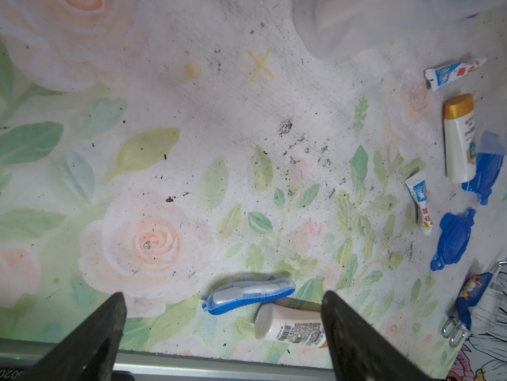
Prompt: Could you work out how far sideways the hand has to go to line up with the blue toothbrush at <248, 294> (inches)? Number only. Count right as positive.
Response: 0.9

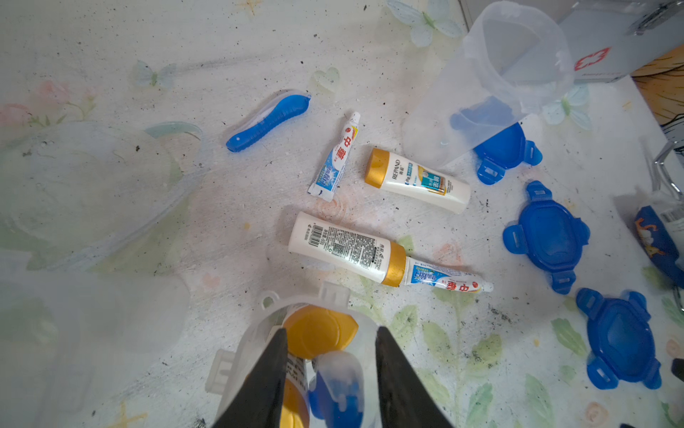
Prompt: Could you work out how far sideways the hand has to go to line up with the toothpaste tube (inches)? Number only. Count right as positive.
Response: 4.6

